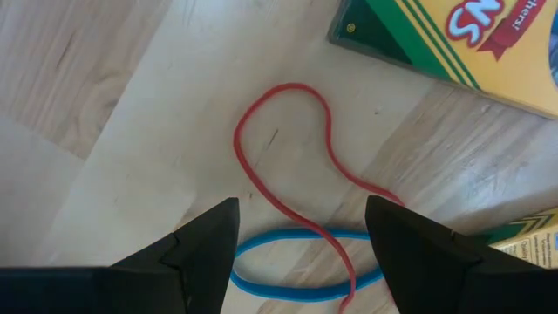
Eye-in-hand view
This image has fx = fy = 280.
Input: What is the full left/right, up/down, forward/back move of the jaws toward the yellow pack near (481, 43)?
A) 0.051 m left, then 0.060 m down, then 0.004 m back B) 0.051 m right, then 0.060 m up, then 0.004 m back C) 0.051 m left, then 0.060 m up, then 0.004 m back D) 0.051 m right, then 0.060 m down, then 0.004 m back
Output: B
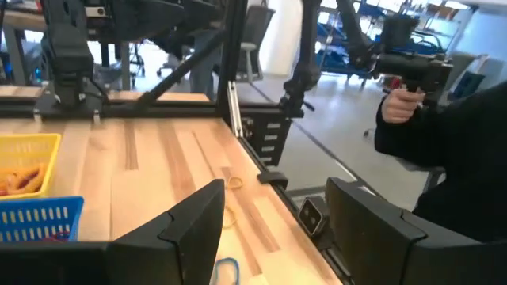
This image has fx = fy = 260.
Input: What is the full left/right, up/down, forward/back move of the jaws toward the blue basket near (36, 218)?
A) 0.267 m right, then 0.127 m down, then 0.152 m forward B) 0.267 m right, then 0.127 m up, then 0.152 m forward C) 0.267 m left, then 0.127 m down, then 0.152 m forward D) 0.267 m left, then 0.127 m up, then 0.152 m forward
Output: C
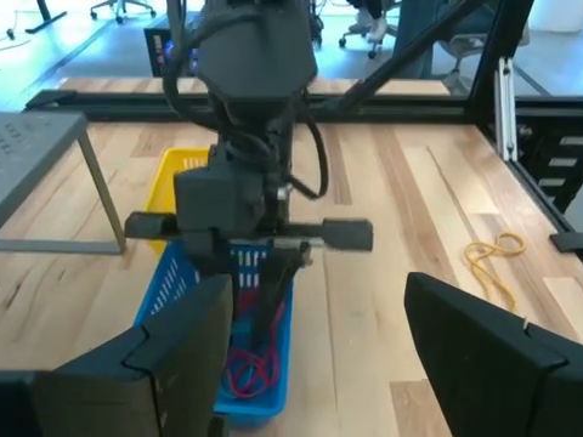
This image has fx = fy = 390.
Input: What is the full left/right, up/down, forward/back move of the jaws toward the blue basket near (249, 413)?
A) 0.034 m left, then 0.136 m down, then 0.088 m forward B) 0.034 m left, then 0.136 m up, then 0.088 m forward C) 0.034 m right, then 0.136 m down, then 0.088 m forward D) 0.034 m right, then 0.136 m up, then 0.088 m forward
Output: A
